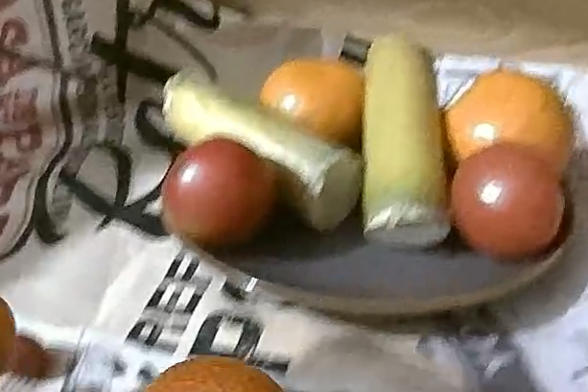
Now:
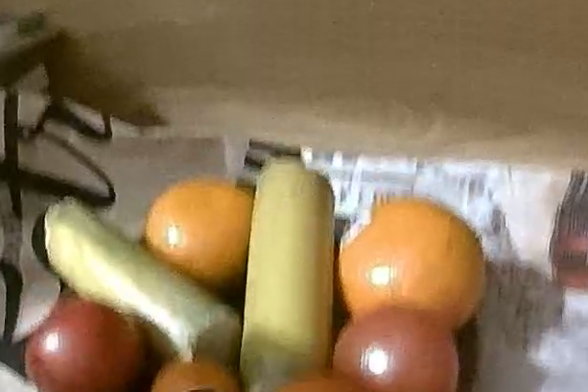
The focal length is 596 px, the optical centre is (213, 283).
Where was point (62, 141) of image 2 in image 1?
[170, 29]
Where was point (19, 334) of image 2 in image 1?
[132, 199]
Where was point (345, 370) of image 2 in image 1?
[463, 200]
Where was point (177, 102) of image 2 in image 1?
[274, 2]
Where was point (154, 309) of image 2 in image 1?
[282, 150]
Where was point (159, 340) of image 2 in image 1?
[288, 175]
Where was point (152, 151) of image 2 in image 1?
[257, 39]
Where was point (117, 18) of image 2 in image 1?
out of view
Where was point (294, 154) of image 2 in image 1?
hidden
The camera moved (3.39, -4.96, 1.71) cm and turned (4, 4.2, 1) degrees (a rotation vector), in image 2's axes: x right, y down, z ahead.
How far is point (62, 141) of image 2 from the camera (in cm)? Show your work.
In image 1: (170, 29)
Lens distortion: too large to triangulate
Depth by eye ≈ 33.7 cm
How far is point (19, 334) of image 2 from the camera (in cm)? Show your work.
In image 1: (132, 199)
Lens distortion: too large to triangulate
Depth by eye ≈ 29.8 cm
